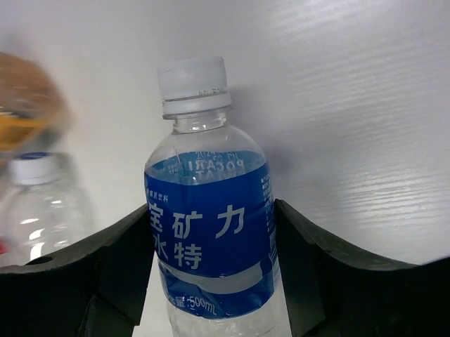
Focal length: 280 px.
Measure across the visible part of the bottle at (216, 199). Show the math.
Real size ≈ 5.4 cm
Opposite edges: (148, 207), (272, 194)
Size in pixels = √((272 - 148)² + (207 - 194)²) = 125 px
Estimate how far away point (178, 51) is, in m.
0.20
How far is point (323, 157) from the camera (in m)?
0.19
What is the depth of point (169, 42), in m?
0.20
